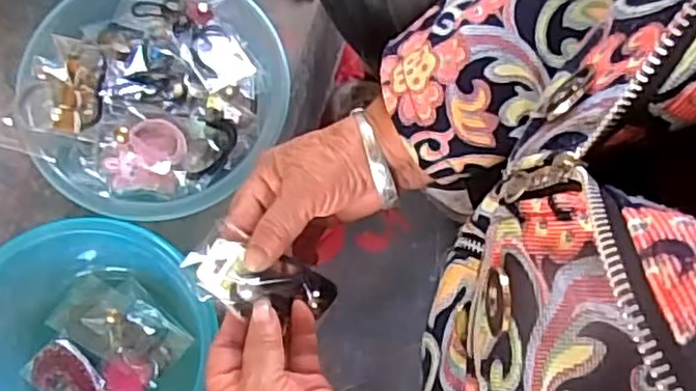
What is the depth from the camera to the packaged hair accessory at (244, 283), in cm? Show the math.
Edges: (182, 261), (330, 307)
Actual span across the line of sight ≈ 9.5 cm
Span in the image = √((330 - 182)² + (307 - 261)²) = 155 px
Focal length ≈ 700 px
Distance from the camera = focal length · actual span / span in the image = 700 · 9.5 / 155 = 42.9 cm
